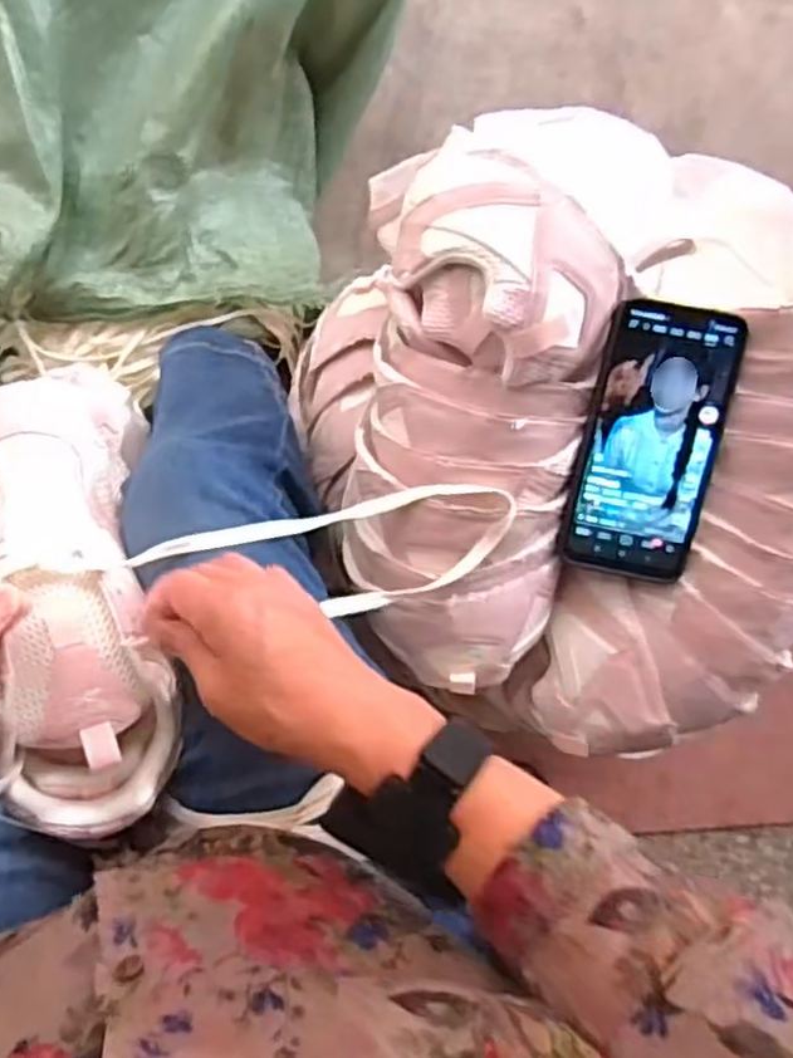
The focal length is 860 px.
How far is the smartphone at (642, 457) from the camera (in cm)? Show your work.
Edges: (688, 306), (618, 575)
Physical size across the view ≈ 17.0 cm
Size in pixels = sqrt((688 - 618)^2 + (575 - 306)^2) = 278 px
Depth = focal length * physical size / size in pixels = 860 * 17.0 / 278 = 52.6 cm
